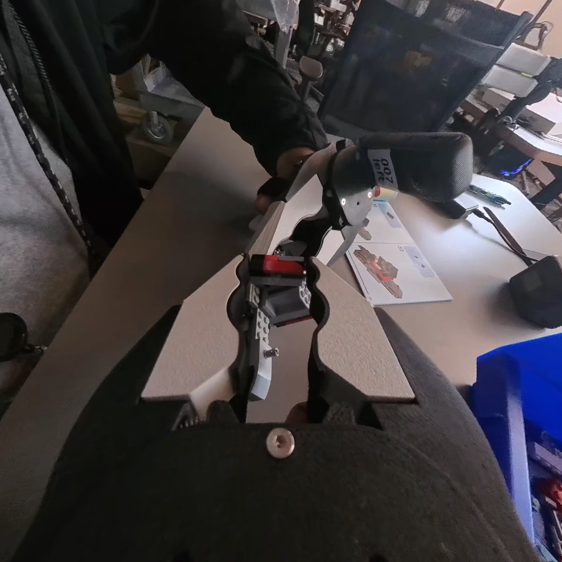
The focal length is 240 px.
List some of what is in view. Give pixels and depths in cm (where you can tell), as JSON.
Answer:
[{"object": "open instruction booklet", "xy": [395, 273], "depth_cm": 30.1}, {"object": "blue bin", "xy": [523, 395]}, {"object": "beige table", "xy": [182, 212], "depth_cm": 28.2}]

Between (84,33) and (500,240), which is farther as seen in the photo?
(500,240)

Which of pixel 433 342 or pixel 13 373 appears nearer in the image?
pixel 13 373

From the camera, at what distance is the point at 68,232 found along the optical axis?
0.213 meters

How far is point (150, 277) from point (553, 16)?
18.357ft

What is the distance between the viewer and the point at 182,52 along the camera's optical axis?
273 millimetres

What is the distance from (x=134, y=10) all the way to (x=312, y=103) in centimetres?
296.9

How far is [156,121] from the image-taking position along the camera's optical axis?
1.655 meters

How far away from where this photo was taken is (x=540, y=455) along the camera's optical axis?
0.636 feet

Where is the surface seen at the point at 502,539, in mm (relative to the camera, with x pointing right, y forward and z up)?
(40, 42, -46)

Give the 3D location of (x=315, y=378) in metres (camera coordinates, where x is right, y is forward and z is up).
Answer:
(0.011, 0.076, -0.031)

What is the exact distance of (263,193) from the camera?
0.693 ft

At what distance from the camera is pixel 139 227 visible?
0.255 m

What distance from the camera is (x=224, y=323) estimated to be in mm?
86

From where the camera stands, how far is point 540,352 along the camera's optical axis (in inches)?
7.28

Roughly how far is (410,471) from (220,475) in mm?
38

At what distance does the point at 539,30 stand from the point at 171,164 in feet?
16.465

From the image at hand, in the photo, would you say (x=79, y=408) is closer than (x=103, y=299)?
Yes
